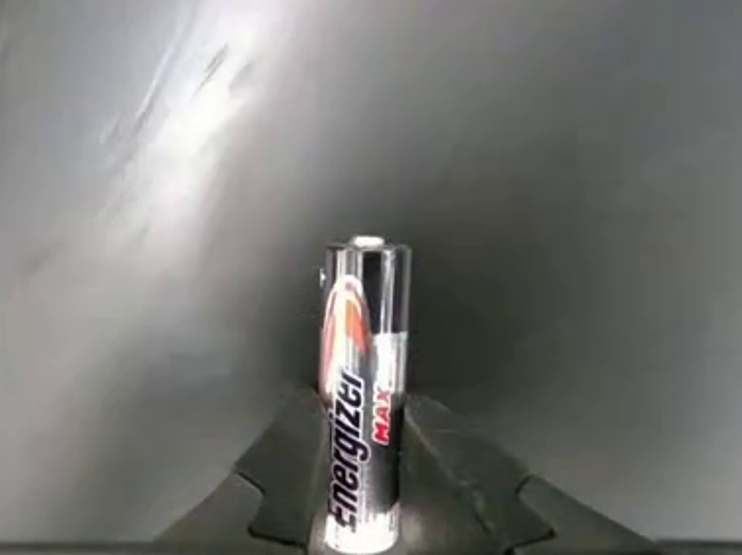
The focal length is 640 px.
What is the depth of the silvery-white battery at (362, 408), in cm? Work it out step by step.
Real size: about 5.0 cm
Endpoints: (358, 554), (367, 238)
Size in the image = sqrt((367 - 358)^2 + (554 - 238)^2) = 316 px
Depth = focal length * real size / size in the image = 640 * 5.0 / 316 = 10.1 cm
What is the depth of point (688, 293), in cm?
12.0
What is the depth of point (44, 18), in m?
0.12
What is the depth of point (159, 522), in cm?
12.7
